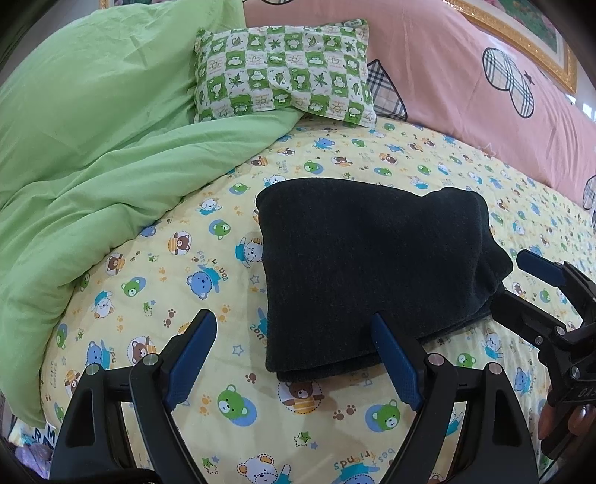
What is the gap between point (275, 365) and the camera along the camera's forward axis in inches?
4.92

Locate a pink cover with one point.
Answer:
[484,93]

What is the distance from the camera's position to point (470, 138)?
37.5 centimetres

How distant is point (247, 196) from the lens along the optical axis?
11.53 inches

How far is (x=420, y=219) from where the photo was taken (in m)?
0.166

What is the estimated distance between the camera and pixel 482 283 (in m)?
0.154

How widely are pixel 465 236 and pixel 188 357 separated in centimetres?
21.4

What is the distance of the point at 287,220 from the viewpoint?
170mm

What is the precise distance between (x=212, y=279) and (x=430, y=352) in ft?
0.696

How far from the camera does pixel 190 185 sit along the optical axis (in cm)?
28.2

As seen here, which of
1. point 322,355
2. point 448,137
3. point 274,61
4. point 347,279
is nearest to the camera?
point 322,355

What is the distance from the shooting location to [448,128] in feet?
1.262

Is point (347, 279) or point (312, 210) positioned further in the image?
point (312, 210)

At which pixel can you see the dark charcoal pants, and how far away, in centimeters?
[373,268], 14.8 centimeters

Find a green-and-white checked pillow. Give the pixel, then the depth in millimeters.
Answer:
(283, 71), 315 millimeters

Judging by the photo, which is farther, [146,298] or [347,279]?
[146,298]

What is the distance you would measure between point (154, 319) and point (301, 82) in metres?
0.413

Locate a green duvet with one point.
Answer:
[93, 149]

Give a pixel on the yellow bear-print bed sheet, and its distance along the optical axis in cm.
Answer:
(179, 268), 21.6 cm

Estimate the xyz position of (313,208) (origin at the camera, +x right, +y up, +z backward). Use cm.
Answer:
(1.5, 3.1, -17.1)

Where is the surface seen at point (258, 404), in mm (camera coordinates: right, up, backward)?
(-25, -111, -136)

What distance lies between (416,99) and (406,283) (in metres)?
0.467
